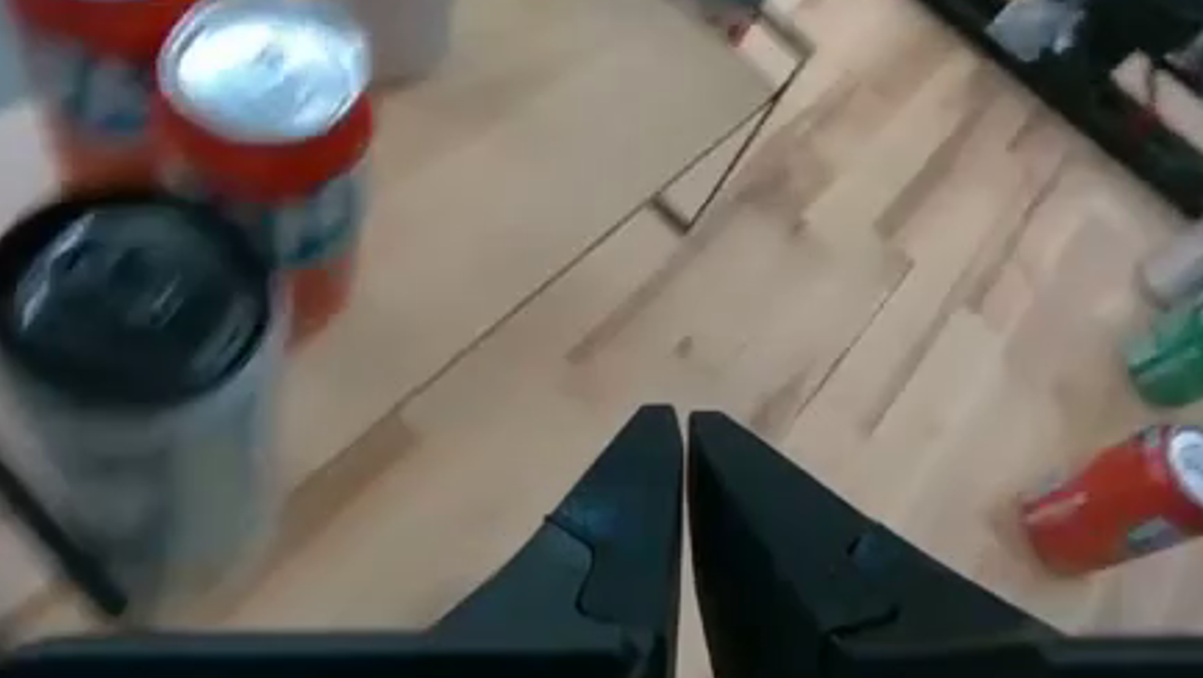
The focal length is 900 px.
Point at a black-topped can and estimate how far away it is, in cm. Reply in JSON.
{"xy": [129, 309], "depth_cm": 17.3}
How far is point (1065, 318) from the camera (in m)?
0.694
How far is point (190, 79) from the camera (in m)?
0.246
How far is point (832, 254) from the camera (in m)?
0.652
